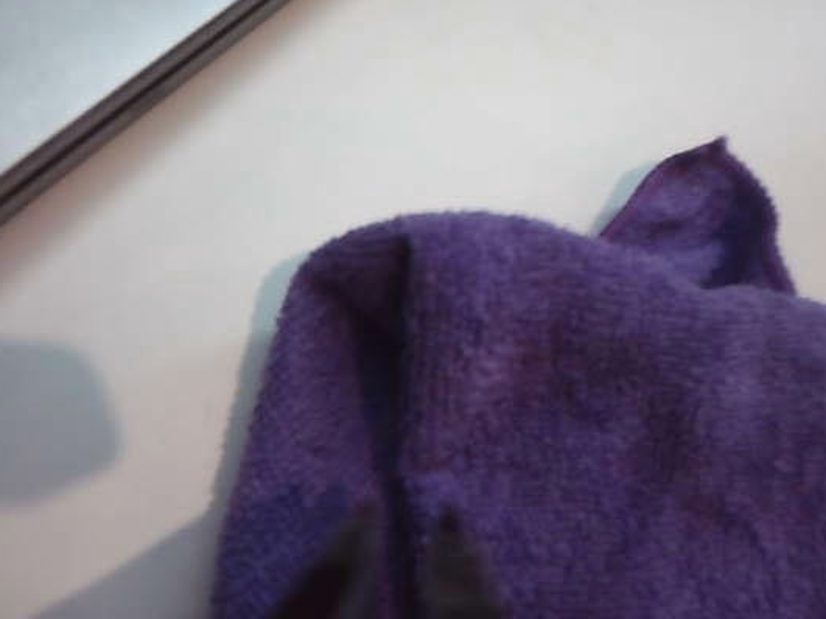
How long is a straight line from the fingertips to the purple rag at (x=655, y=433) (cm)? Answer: 7.0 centimeters
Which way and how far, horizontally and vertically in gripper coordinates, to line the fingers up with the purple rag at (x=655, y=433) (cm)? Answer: right: 4.6 centimeters; down: 2.6 centimeters
